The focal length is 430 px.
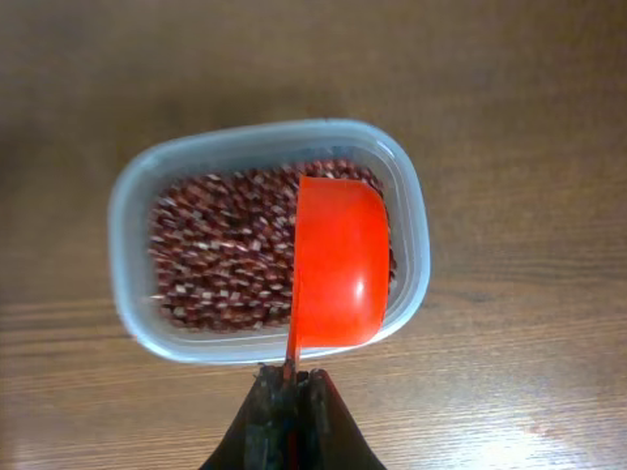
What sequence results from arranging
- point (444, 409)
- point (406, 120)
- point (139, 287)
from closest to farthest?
point (139, 287) → point (444, 409) → point (406, 120)

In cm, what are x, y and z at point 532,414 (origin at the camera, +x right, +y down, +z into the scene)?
(14.0, 11.5, 27.4)

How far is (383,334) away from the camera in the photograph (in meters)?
0.214

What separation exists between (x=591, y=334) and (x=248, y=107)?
275 millimetres

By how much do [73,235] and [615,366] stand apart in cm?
37.3

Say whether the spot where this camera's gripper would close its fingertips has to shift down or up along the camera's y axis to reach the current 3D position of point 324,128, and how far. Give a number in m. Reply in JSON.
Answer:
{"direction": "up", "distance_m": 0.090}

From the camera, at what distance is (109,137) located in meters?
0.300

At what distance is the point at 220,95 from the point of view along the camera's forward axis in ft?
0.989

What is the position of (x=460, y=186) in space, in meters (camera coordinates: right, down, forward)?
(0.100, -0.033, 0.291)

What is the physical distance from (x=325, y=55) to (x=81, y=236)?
216 mm

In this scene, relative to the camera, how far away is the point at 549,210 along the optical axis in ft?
0.944

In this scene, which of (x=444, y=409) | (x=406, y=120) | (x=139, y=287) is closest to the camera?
(x=139, y=287)

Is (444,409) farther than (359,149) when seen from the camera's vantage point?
Yes

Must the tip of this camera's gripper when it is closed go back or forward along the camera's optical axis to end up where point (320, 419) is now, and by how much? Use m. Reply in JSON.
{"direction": "back", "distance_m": 0.027}

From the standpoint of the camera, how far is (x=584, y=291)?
0.924 feet

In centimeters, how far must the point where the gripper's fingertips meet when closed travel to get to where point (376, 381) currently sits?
19.8

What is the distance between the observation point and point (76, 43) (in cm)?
30.8

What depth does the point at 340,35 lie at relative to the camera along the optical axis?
0.999 ft

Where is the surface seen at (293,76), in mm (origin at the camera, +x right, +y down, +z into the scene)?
(-15, -113, 302)

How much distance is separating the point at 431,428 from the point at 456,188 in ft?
0.521

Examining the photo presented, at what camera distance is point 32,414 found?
0.919ft

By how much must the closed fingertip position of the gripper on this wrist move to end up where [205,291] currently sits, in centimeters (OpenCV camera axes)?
(-5.7, -0.3, 13.9)

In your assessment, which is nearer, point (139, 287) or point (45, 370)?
point (139, 287)

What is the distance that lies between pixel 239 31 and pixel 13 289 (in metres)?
0.244

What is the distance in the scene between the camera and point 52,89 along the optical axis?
1.000 feet

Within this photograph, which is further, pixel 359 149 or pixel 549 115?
pixel 549 115

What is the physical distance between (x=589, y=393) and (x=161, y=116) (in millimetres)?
343
